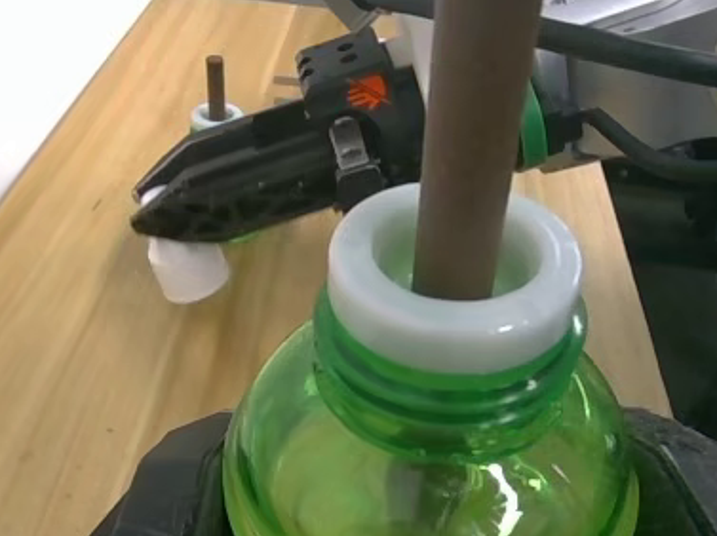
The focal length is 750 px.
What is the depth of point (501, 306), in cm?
6.0
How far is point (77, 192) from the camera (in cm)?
35.2
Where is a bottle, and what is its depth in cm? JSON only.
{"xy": [432, 483], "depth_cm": 6.7}
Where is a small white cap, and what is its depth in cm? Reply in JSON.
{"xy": [204, 109], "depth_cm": 31.3}
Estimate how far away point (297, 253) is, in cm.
32.9
